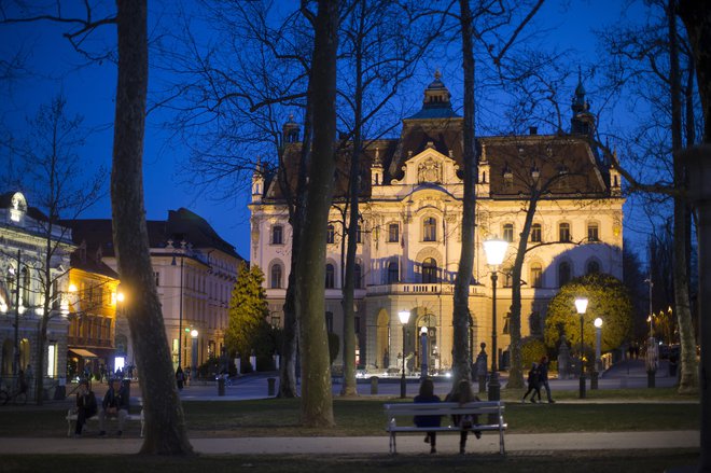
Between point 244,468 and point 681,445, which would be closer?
point 244,468

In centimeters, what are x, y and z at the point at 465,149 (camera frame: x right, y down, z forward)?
(313, -247, 2888)

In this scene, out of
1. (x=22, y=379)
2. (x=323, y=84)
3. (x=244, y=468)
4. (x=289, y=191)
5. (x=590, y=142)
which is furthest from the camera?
(x=22, y=379)

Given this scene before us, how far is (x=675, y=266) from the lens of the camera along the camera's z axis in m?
35.2

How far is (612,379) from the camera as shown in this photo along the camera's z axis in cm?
5422

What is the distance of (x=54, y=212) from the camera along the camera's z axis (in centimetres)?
4456

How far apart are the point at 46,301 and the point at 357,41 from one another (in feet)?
63.4

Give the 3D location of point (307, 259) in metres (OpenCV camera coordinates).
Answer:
(-0.97, 0.46, 20.59)

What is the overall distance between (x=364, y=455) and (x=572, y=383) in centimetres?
3832

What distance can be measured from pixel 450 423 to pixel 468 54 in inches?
433

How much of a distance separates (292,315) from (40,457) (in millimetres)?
20960

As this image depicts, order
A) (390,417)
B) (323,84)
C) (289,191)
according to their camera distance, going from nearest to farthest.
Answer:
(390,417)
(323,84)
(289,191)

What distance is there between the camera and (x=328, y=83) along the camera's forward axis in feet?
67.4

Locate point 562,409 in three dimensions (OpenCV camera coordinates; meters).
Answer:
(5.54, 4.64, 27.27)

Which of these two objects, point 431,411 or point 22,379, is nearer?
point 431,411

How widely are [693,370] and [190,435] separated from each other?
20271mm

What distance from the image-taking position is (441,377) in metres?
63.4

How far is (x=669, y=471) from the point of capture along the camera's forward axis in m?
11.1

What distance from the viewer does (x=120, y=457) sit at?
15.4m

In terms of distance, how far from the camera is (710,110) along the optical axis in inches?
459

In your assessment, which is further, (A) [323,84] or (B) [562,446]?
(A) [323,84]

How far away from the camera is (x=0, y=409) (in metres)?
36.7

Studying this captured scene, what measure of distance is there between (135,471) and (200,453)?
10.6 ft
